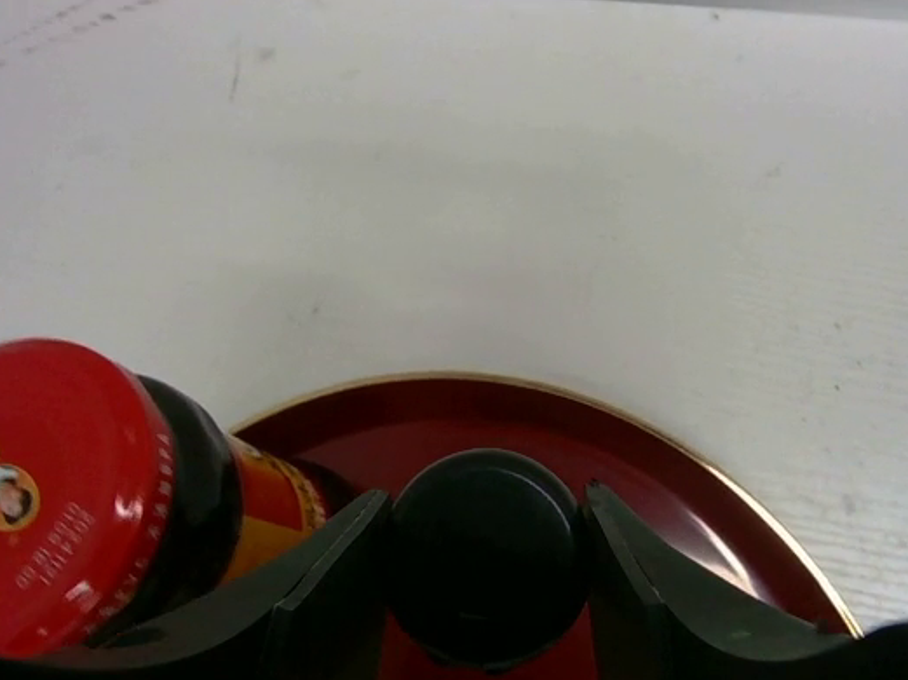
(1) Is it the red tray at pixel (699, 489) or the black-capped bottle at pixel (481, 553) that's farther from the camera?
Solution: red tray
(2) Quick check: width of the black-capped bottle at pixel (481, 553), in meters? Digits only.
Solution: 0.038
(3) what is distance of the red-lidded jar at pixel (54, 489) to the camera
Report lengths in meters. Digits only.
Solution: 0.127
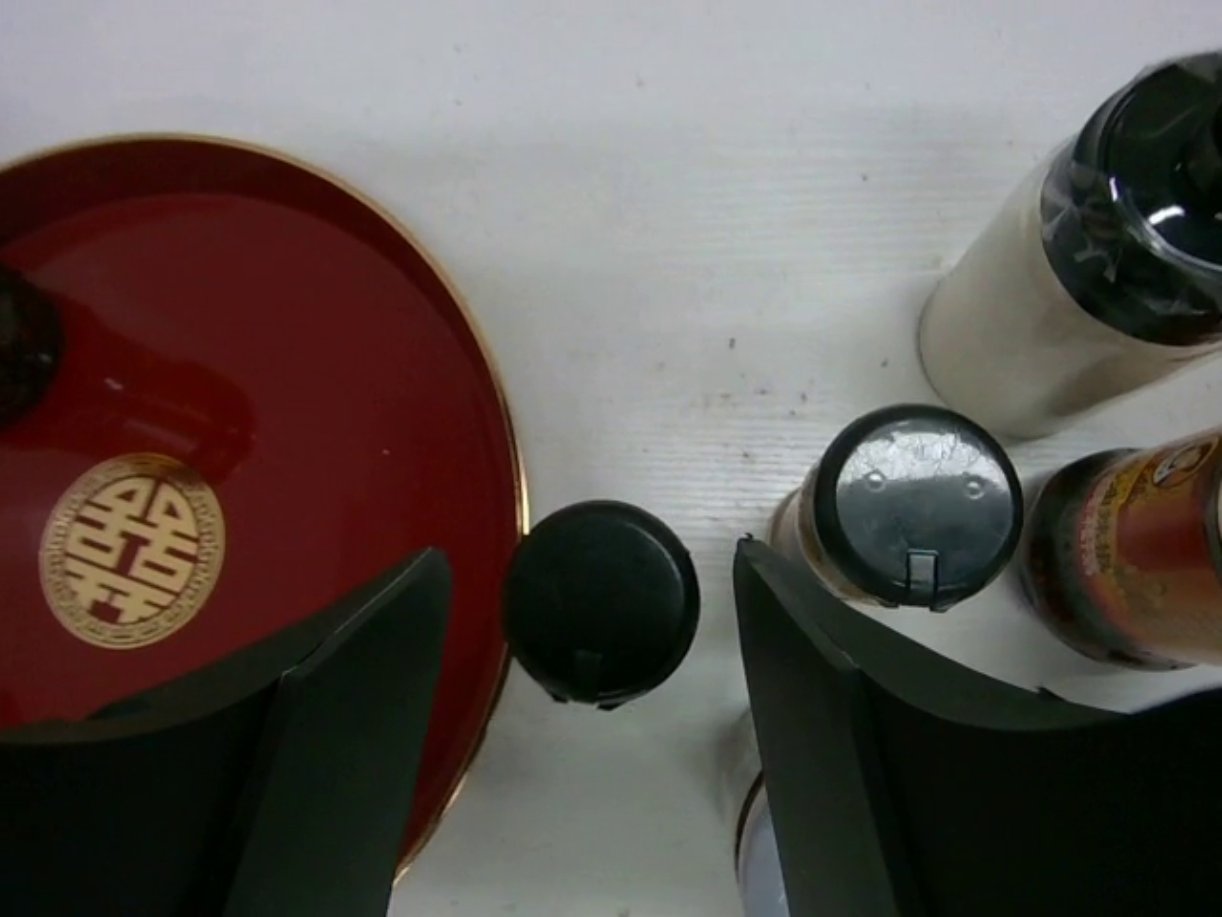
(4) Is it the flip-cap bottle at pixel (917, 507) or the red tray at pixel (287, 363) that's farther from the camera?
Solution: red tray
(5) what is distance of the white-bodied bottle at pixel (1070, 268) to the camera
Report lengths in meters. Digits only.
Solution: 0.166
